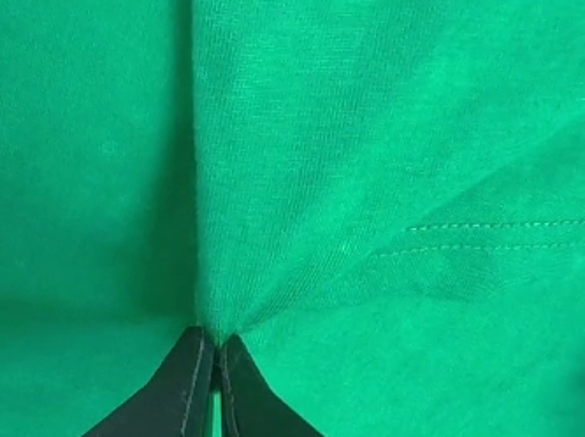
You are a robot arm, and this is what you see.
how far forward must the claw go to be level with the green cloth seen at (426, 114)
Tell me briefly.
Something like 3.5 cm.

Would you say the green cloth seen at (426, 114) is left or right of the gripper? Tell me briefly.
Right, that's it.

